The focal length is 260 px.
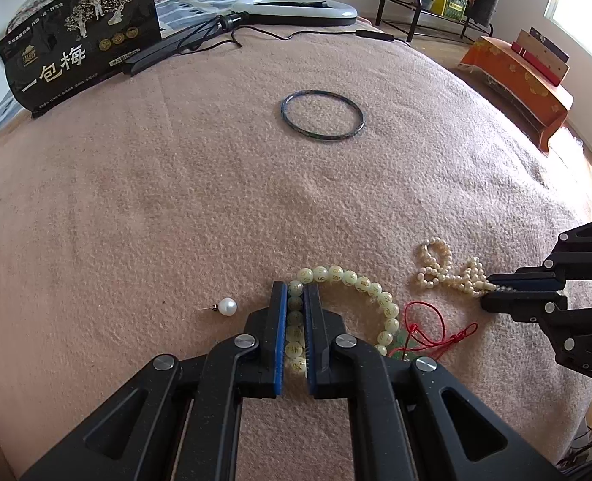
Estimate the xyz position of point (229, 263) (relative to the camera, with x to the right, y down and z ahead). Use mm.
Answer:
(-35, 12, 132)

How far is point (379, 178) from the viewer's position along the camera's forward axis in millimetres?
167

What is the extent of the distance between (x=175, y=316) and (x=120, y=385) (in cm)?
5.1

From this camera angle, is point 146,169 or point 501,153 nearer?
point 146,169

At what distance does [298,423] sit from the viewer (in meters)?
0.098

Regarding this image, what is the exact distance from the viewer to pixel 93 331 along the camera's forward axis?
0.346 ft

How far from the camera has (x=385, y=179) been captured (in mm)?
167

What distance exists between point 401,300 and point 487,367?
0.251ft

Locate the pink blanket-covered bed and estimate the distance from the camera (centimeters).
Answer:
(166,190), 15.1 centimeters

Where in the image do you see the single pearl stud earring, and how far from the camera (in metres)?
(225, 306), 0.118 metres

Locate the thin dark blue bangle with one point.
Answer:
[323,115]

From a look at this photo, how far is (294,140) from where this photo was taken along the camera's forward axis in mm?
178

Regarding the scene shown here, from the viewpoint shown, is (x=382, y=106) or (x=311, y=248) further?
(x=382, y=106)

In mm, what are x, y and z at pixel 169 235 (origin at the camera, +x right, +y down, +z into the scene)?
(-72, -2, 137)

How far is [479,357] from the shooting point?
11.5 centimetres

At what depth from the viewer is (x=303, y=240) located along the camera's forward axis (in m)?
0.141

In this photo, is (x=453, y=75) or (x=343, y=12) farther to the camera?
(x=343, y=12)

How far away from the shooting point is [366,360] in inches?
2.79

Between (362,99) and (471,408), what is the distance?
9.65 inches
